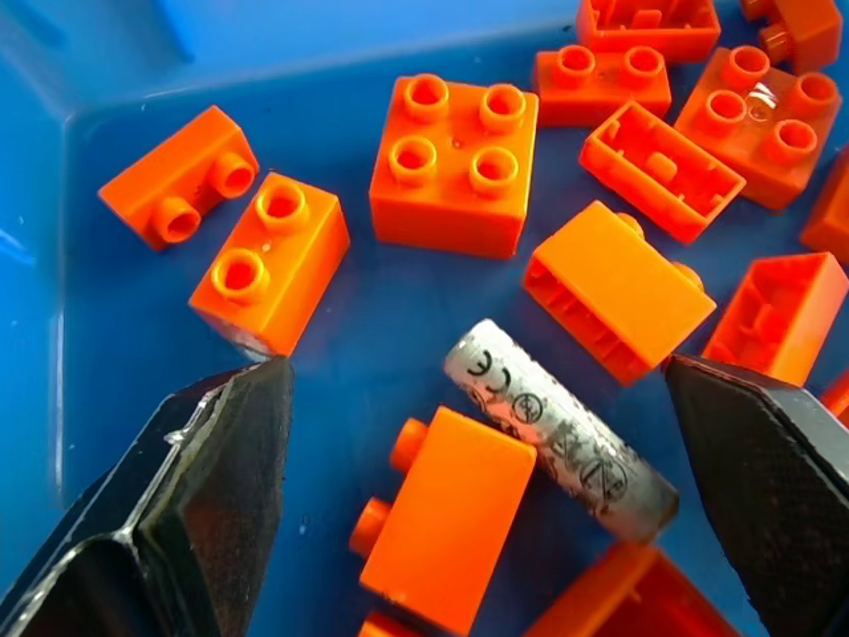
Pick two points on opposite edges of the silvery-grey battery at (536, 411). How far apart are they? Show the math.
Real span ≈ 4.5 cm
Opposite edges: (460, 341), (661, 527)
Span in pixels = √((661 - 460)² + (527 - 341)²) = 274 px
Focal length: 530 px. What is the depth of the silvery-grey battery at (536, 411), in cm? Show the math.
Distance from the camera = focal length × real span / span in pixels = 530 × 4.5 / 274 = 8.7 cm
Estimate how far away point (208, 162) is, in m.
0.11
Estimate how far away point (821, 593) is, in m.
0.06
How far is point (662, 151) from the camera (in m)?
0.11
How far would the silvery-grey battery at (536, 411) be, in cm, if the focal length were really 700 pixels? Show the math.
Distance from the camera = focal length × real span / span in pixels = 700 × 4.5 / 274 = 11.5 cm
